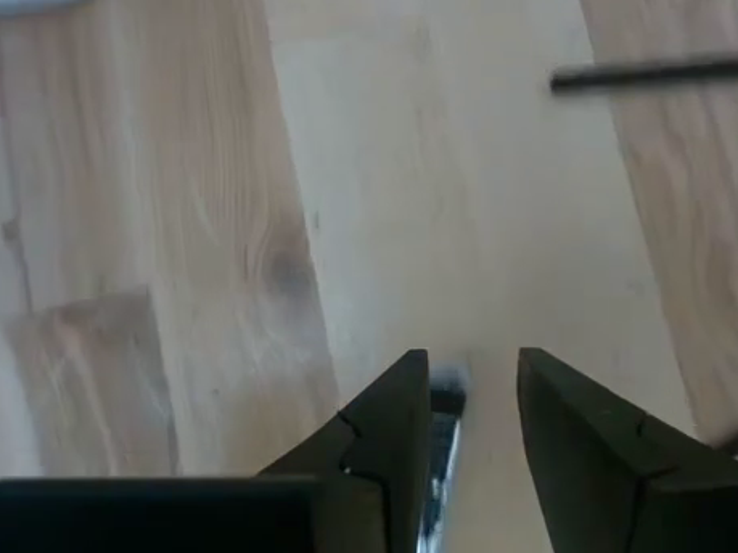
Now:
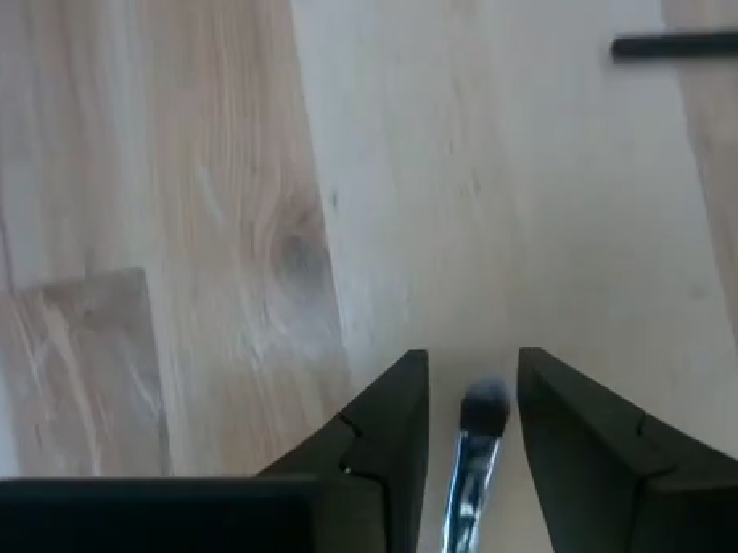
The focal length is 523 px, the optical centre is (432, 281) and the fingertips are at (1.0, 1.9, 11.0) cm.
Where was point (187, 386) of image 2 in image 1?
[192, 392]
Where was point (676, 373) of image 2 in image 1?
[617, 355]
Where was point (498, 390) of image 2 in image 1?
[454, 375]
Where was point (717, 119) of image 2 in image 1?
[643, 138]
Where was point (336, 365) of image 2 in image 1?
[323, 367]
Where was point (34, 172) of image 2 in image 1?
[50, 210]
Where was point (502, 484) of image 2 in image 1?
[468, 461]
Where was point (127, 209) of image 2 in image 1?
[133, 238]
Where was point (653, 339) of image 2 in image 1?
[596, 327]
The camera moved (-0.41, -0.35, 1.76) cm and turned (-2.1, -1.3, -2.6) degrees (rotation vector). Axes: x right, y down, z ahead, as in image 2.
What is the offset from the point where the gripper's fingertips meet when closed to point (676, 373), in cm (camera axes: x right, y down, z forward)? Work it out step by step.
In image 1: (617, 355)
Lens distortion: small
Corrected for the turn = (617, 355) rotated by (2.1, 1.3, 2.6) degrees = (626, 345)
Parallax in x = 626 - 676 = -50 px
Pixels from centre = 626 - 432 = 194 px
Depth = (focal length * move right - pixels from centre * move ahead) / parallax = (523 * (-0.41) - 194 * 1.76) / (-50) = (-214.43 - 341.44) / (-50) = -555.87 / (-50) = 11.1 cm
Right of the camera = (x - centre x) * depth / focal length = (676 - 432) * 11.1 / 523 = 5.2 cm
Down from the camera = (y - centre y) * depth / focal length = (373 - 281) * 11.1 / 523 = 2.0 cm
From the fingertips = (right, down, depth) - fingertips = (5.2, 2.0, 11.1) - (1.0, 1.9, 11.0) = (4.2, 0.1, 0.1) cm
Between the fingers? maybe
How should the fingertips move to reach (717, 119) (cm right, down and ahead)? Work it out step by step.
In image 1: (643, 138)
Lens distortion: small
Corrected for the turn = (643, 138) rotated by (2.1, 1.3, 2.6) degrees = (666, 126)
Parallax in x = 666 - 717 = -51 px
Pixels from centre = 666 - 432 = 234 px
Depth = (focal length * move right - pixels from centre * move ahead) / parallax = (523 * (-0.41) - 234 * 1.76) / (-51) = (-214.43 - 411.84) / (-51) = -626.27 / (-51) = 12.3 cm
Right of the camera = (x - centre x) * depth / focal length = (717 - 432) * 12.3 / 523 = 6.7 cm
Down from the camera = (y - centre y) * depth / focal length = (119 - 281) * 12.3 / 523 = -3.8 cm
From the fingertips = (right, down, depth) - fingertips = (6.7, -3.8, 12.3) - (1.0, 1.9, 11.0) = (5.7, -5.7, 1.3) cm
Between the fingers? no
